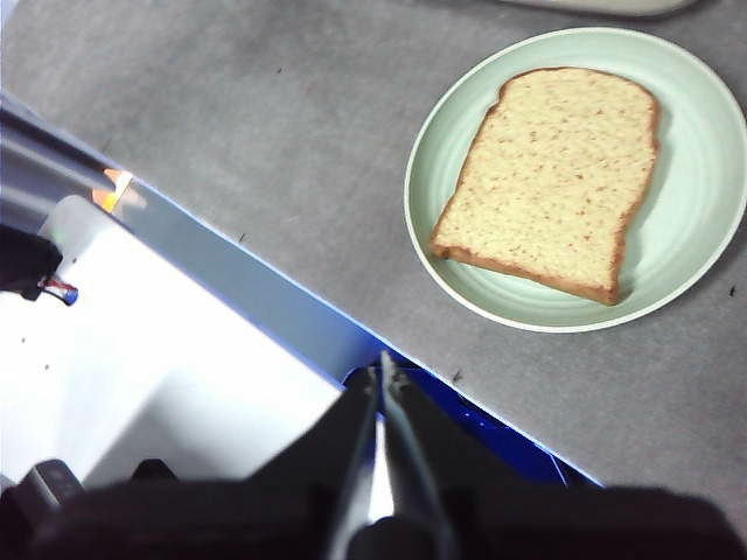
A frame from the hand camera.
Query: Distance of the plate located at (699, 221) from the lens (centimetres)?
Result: That's 29.5 centimetres.
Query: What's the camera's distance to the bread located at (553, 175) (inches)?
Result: 12.6 inches from the camera.
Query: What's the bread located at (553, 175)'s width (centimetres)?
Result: 10.9 centimetres, roughly.
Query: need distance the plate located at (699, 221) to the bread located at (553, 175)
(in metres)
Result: Looks like 0.083 metres.
